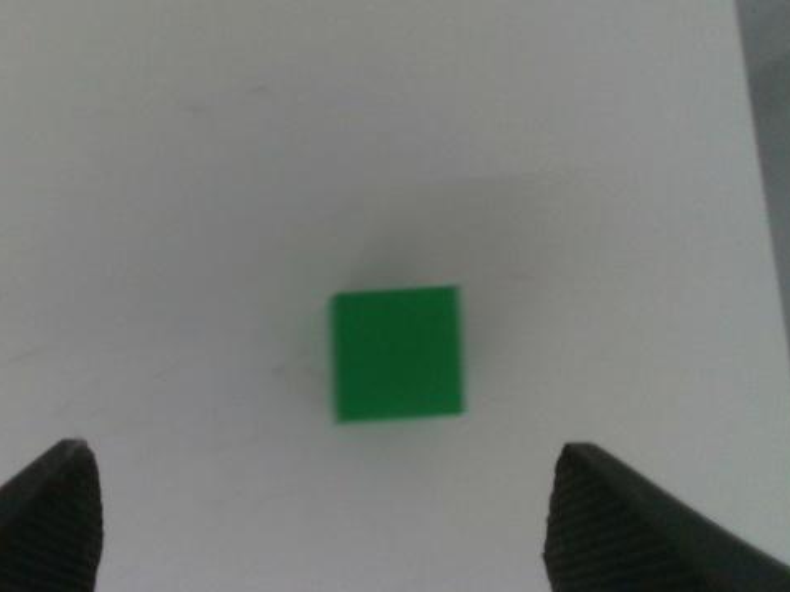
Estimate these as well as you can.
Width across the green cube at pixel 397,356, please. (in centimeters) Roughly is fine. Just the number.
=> 6
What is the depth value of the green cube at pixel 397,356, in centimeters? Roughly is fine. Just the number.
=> 32
